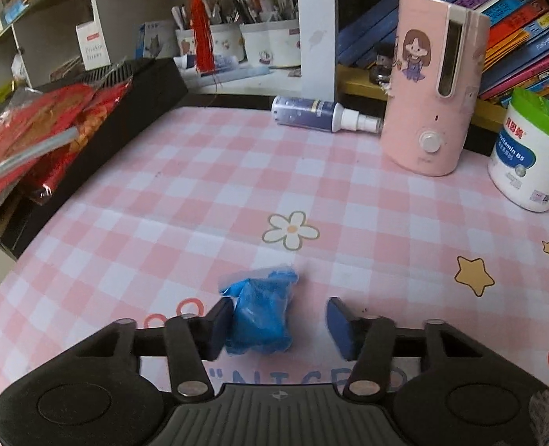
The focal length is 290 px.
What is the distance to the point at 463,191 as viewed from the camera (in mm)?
236

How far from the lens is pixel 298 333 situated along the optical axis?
160mm

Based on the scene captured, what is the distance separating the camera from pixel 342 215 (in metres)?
0.22

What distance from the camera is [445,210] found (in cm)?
22.0

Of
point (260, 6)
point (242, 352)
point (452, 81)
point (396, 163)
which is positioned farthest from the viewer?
point (260, 6)

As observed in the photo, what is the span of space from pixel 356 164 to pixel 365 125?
5.7cm

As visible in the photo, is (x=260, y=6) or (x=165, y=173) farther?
(x=260, y=6)

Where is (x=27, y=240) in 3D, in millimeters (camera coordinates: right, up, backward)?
(-258, -15, -224)

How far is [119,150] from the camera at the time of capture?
325mm

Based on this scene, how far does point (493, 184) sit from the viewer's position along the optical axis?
9.54 inches

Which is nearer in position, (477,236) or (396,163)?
(477,236)

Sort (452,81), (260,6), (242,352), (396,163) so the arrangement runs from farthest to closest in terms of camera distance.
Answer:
(260,6)
(396,163)
(452,81)
(242,352)

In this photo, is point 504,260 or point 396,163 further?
point 396,163

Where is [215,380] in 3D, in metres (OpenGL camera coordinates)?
(-0.033, -0.086, -0.142)

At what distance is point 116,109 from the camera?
0.30 metres

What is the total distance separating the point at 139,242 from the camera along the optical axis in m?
0.22

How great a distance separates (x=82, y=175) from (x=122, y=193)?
7.2 cm

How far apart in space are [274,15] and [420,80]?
0.36 metres

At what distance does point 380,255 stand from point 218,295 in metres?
0.11

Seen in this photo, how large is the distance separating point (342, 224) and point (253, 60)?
40.8 cm

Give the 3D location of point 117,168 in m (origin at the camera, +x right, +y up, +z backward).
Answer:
(-0.178, 0.063, -0.295)

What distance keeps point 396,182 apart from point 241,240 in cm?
14.7

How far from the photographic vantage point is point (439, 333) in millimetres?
73
